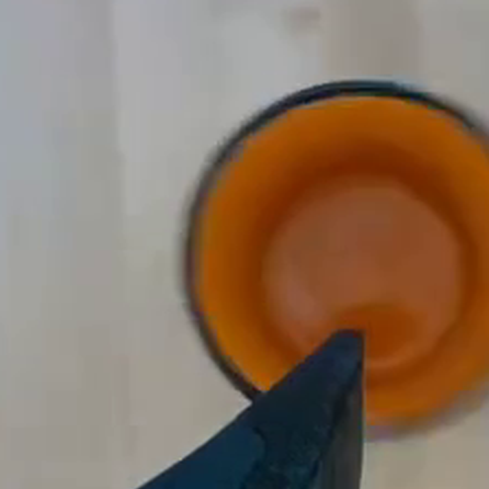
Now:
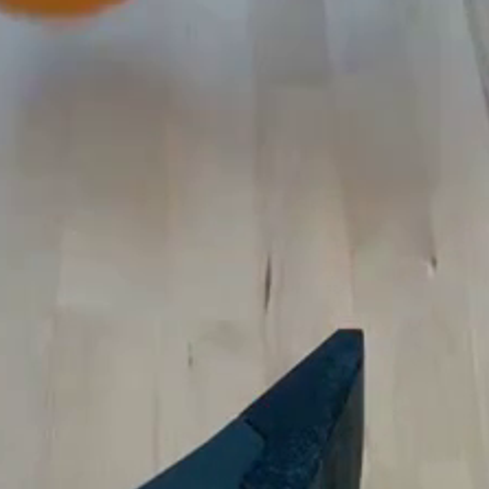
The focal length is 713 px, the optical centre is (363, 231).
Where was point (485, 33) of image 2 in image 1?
out of view
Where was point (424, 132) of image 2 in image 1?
out of view
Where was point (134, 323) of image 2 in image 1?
out of view
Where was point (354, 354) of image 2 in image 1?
on the gripper
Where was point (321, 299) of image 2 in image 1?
out of view
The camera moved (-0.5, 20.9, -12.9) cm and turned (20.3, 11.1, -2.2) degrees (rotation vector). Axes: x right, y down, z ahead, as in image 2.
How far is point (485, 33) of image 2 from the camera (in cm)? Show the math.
In image 1: out of view, so can't triangulate
Depth ~ 46.6 cm
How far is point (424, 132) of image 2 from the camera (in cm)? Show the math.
In image 1: out of view, so can't triangulate
Depth ~ 41.7 cm
